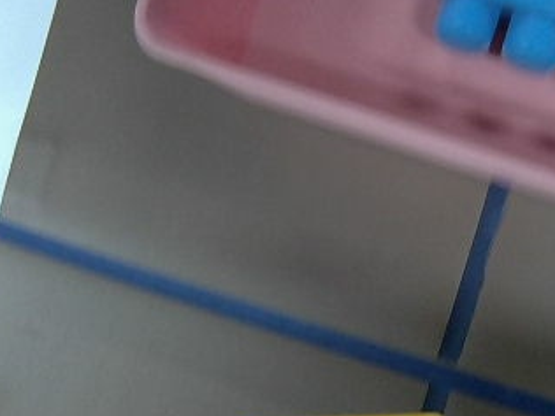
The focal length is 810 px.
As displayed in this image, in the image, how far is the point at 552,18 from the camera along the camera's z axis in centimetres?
34.5

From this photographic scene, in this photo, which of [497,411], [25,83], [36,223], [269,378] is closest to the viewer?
[497,411]

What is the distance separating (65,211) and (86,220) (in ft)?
0.04

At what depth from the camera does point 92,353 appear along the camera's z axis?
0.42 m

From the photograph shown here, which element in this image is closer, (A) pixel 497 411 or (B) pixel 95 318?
(A) pixel 497 411

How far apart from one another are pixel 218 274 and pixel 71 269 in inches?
3.02

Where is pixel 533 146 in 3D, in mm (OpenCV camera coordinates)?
(119, -29, 373)

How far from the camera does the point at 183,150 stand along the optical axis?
413 mm

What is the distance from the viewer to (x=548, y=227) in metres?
0.37

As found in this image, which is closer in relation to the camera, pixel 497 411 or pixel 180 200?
pixel 497 411

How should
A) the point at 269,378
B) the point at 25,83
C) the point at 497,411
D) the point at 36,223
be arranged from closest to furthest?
the point at 497,411 → the point at 269,378 → the point at 36,223 → the point at 25,83

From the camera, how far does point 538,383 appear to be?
14.53 inches

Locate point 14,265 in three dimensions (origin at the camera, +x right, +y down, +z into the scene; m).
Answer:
(-0.133, 0.030, 0.428)

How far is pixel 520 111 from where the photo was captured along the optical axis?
37.5cm

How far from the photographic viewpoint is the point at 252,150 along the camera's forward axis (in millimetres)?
405

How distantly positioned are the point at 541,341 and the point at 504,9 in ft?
0.50

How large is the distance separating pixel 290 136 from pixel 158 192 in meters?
0.07

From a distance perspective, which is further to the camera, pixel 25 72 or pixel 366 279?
pixel 25 72

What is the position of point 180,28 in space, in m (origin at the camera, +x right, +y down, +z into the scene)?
(-0.039, -0.072, 0.341)

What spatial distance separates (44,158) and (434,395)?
229 mm

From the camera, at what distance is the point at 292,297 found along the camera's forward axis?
1.301 ft

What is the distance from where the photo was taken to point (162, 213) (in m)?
0.41

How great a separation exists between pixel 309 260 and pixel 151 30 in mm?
137
